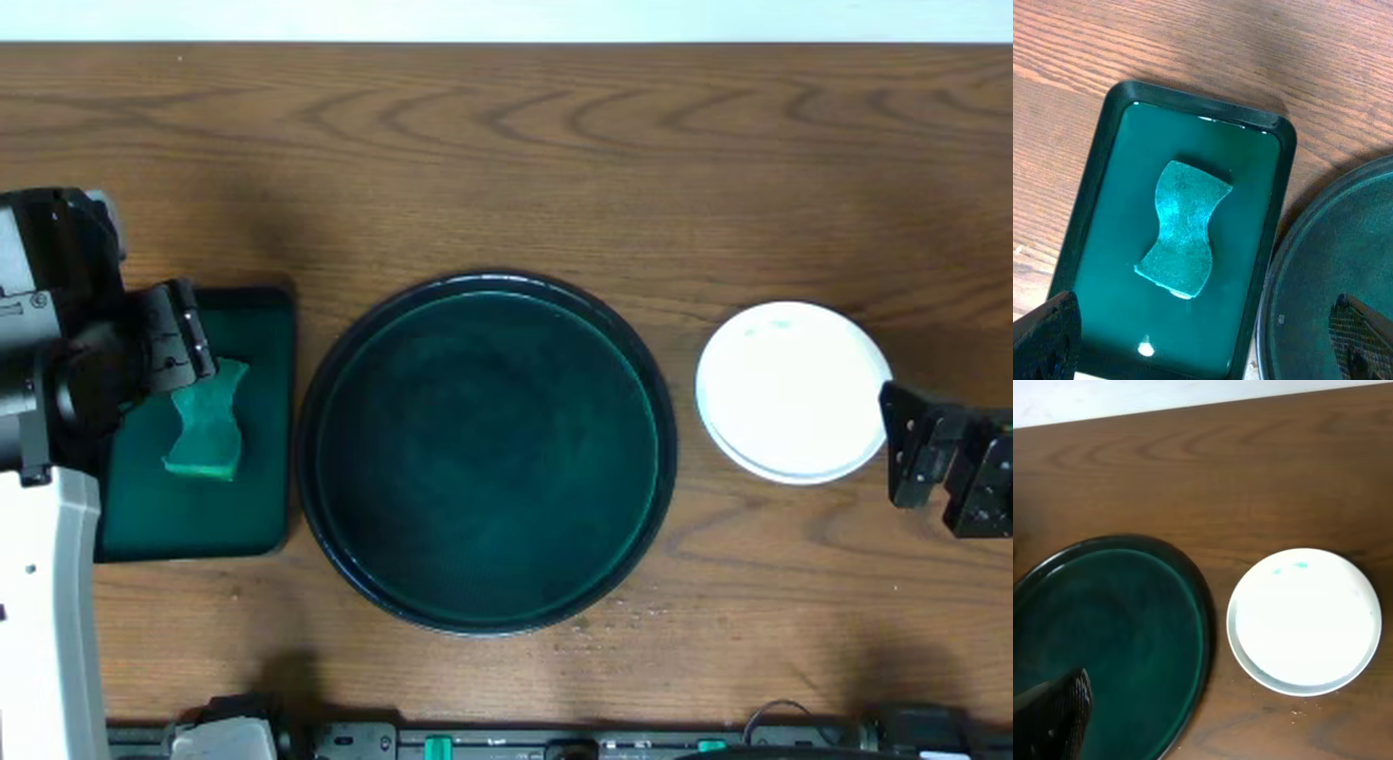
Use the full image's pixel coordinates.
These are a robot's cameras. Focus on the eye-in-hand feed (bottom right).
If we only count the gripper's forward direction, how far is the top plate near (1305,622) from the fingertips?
Approximately 29.1 centimetres.

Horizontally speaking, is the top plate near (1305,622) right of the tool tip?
yes

